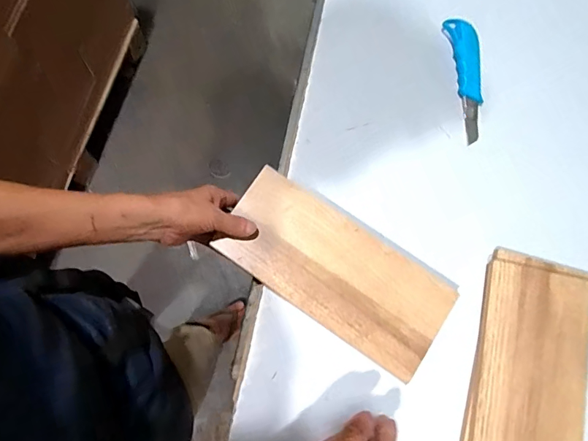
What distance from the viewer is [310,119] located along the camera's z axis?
0.60 meters

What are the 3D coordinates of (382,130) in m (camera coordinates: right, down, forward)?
(0.123, -0.129, 0.608)

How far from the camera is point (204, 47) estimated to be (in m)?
1.69

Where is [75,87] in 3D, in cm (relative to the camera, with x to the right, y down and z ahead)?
(-70.3, -42.4, 125.9)

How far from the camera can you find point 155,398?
17.29 inches

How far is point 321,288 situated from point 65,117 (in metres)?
1.14

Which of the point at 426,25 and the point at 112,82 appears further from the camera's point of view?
the point at 112,82

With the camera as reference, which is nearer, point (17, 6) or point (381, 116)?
point (381, 116)

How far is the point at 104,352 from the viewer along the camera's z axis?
1.339ft

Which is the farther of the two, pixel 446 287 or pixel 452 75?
pixel 452 75

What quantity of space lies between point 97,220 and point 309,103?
0.34 metres

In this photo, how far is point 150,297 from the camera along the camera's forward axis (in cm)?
135.0

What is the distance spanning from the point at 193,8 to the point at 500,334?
1.57m

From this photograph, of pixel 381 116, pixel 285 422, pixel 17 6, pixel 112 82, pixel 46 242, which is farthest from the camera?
pixel 112 82

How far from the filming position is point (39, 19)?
1.12m

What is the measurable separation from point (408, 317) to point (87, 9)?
1286 mm

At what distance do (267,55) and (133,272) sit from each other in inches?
42.13

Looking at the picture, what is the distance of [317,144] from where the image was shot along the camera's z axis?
591 millimetres

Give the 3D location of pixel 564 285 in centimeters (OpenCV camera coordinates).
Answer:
(34.4, 8.4, 56.7)

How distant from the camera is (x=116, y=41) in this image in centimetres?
133.5

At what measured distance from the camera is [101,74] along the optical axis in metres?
1.33

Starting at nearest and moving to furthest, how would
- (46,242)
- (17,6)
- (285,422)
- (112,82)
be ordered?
(46,242), (285,422), (17,6), (112,82)

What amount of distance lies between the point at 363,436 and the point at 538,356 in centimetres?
26.6
